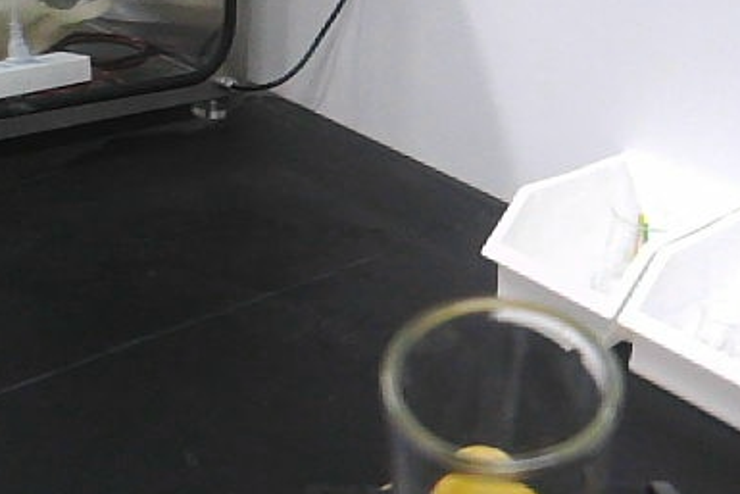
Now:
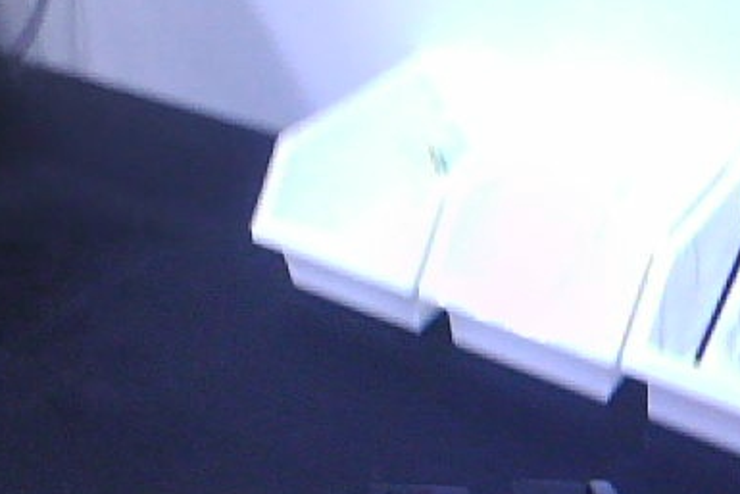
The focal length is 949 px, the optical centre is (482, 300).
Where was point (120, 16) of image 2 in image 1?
[369, 70]
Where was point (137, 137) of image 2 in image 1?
[363, 166]
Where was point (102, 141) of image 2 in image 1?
[335, 163]
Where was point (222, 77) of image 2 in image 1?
[442, 135]
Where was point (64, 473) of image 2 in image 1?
[330, 389]
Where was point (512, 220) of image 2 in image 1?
[692, 286]
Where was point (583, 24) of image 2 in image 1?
out of view
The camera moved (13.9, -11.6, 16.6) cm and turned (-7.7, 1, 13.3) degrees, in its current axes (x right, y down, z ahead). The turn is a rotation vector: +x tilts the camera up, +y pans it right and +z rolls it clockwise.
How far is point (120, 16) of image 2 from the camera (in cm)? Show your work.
Match in image 1: (369, 70)
Lens distortion: small
Corrected for the turn = (369, 70) rotated by (7.7, -1, -13.3) degrees = (280, -34)
Shift in x = 280 - 120 = 160 px
Pixels from centre = 280 - 482 = -202 px
Depth = (focal length * move right - pixels from centre * move ahead) / shift = (949 * 13.9 - (-202) * 16.6) / 160 = (13191.1 - (-3353.2)) / 160 = 16544.3 / 160 = 103.4 cm
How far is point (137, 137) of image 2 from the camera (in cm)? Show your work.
Match in image 1: (363, 166)
Lens distortion: small
Corrected for the turn = (363, 166) rotated by (7.7, -1, -13.3) degrees = (299, 68)
Shift in x = 299 - 137 = 162 px
Pixels from centre = 299 - 482 = -183 px
Depth = (focal length * move right - pixels from centre * move ahead) / shift = (949 * 13.9 - (-183) * 16.6) / 162 = (13191.1 - (-3037.8)) / 162 = 16228.9 / 162 = 100.2 cm
